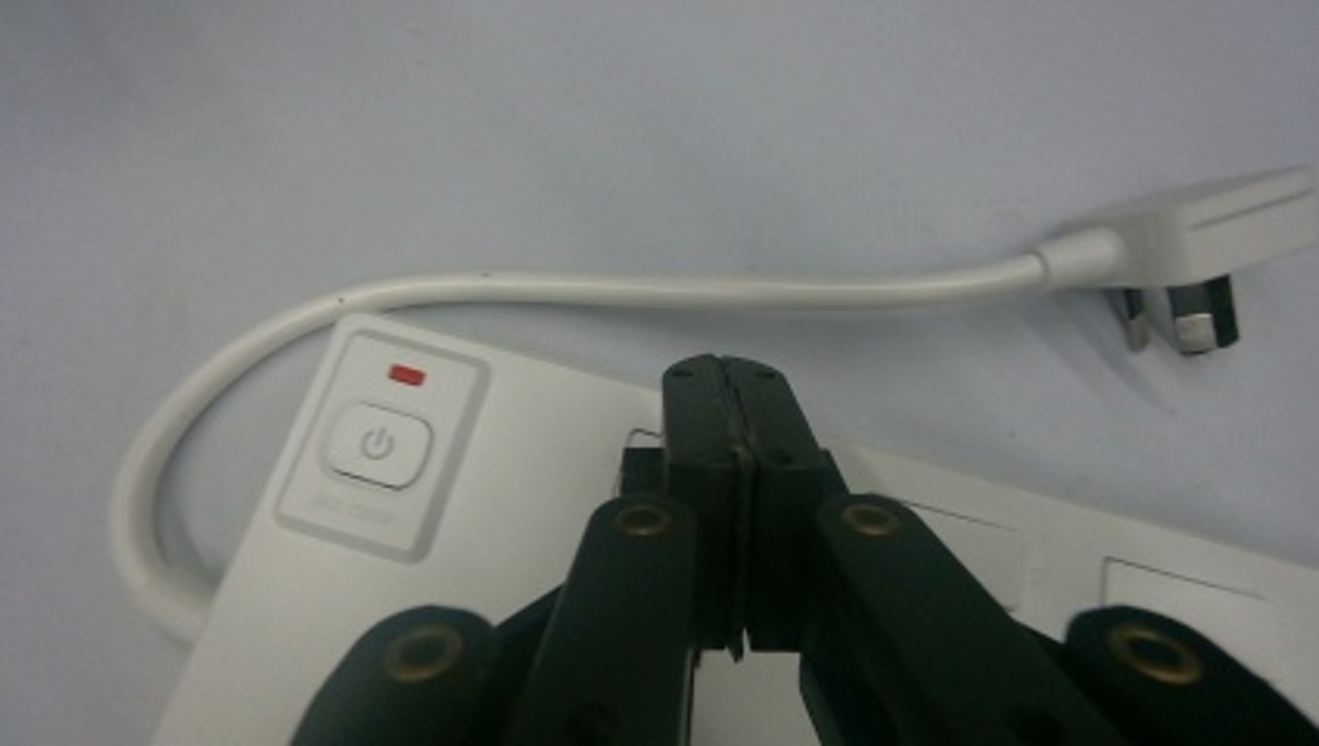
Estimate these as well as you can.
Input: To shift a digital zoom from framing the power button at column 377, row 449 to framing the white plug at column 1196, row 231, which horizontal direction must the view pan in the image, right or left?
(A) right
(B) left
Output: A
Input: If the image were rotated 180 degrees, which side would the white plug at column 1196, row 231 be on, left or right?
(A) left
(B) right
Output: A
Input: If the two vertical halves of the frame changed places, would the power button at column 377, row 449 be found to the right of the centre line?
(A) yes
(B) no
Output: A
